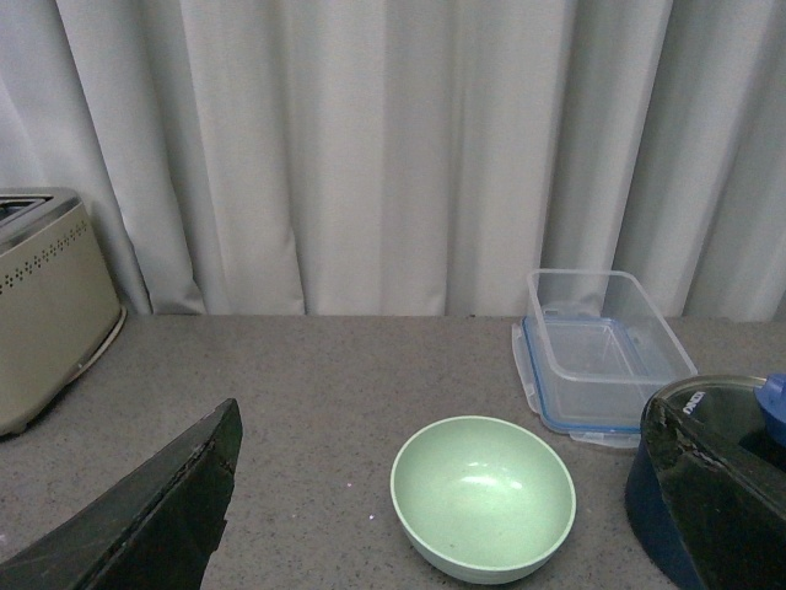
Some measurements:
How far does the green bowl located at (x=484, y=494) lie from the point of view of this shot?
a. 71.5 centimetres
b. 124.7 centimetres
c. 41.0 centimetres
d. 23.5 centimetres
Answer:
c
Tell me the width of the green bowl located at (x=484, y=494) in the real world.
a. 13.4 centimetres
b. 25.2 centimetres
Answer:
a
